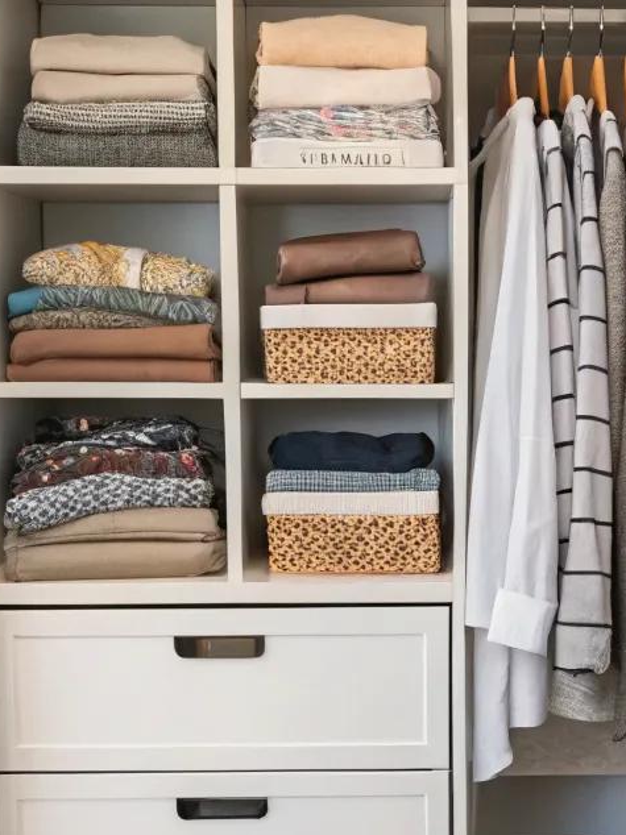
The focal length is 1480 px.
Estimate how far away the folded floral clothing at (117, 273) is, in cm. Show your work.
Opposite edges: (24, 261), (214, 277)
Actual size: about 26.9 cm
Apparent size = sqrt((214 - 24)^2 + (277 - 261)^2) = 191 px
Depth = focal length * actual size / apparent size = 1480 * 26.9 / 191 = 208.4 cm
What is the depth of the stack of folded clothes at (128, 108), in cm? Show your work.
Opposite edges: (23, 108), (216, 108)
Actual size: about 26.7 cm
Apparent size = 216 - 23 = 193 px
Depth = focal length * actual size / apparent size = 1480 * 26.7 / 193 = 204.7 cm
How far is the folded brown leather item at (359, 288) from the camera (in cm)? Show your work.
Opposite edges: (264, 296), (433, 287)
Actual size: about 23.5 cm
Apparent size = sqrt((433 - 264)^2 + (296 - 287)^2) = 169 px
Depth = focal length * actual size / apparent size = 1480 * 23.5 / 169 = 205.8 cm
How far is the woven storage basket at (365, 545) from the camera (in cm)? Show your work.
Opposite edges: (267, 546), (442, 545)
Actual size: about 24.4 cm
Apparent size = sqrt((442 - 267)^2 + (546 - 545)^2) = 175 px
Depth = focal length * actual size / apparent size = 1480 * 24.4 / 175 = 206.4 cm
